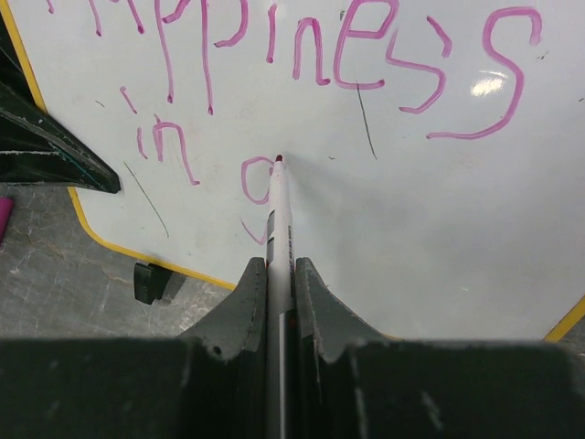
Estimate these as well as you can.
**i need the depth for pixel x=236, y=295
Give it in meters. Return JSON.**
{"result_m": 0.103}

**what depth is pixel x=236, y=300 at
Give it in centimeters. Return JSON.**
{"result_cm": 10.0}

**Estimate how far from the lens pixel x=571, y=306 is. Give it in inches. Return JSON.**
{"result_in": 7.9}

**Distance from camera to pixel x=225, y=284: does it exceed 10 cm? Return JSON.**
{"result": true}

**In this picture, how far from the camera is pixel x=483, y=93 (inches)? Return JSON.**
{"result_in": 6.1}

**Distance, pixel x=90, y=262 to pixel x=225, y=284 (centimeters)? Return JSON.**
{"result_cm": 11.6}

